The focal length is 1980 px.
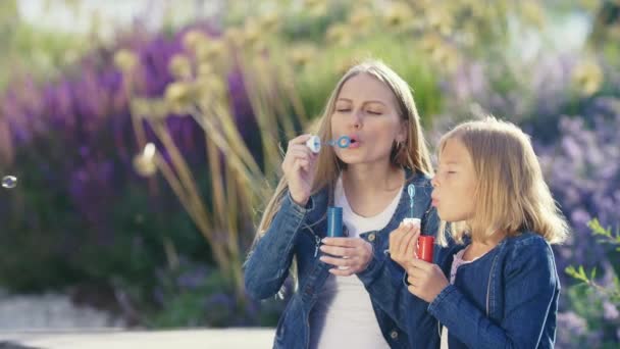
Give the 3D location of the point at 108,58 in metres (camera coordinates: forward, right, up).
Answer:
(13.38, -1.36, 0.78)

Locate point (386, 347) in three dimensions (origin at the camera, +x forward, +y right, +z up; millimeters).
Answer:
(5000, 195, -438)

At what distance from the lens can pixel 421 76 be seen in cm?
1137

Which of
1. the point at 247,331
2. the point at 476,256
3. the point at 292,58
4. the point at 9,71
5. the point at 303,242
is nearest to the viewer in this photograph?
the point at 476,256

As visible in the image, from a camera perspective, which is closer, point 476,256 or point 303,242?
point 476,256

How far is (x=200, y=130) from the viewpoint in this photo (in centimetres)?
1129

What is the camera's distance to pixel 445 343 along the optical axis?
178 inches

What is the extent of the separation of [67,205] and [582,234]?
153 inches

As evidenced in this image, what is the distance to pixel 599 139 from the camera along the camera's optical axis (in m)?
9.92

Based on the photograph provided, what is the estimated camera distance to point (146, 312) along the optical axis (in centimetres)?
1064

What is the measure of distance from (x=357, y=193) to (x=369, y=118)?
26 cm

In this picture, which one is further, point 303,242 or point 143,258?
point 143,258

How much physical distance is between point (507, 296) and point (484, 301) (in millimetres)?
81

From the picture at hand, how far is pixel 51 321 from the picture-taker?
35.5 ft

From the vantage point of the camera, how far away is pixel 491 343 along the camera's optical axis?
4.11 m

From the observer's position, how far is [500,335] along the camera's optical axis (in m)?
4.12

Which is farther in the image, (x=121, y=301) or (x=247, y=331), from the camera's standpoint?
(x=121, y=301)

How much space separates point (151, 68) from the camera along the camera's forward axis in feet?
39.8

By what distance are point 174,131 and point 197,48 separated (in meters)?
1.12

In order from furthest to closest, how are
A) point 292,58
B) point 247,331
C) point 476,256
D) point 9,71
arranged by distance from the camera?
point 9,71, point 292,58, point 247,331, point 476,256

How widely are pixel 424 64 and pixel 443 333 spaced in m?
7.13

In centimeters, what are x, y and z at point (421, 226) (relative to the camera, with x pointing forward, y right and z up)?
(513, 29, -13)

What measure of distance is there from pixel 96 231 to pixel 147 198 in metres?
0.35
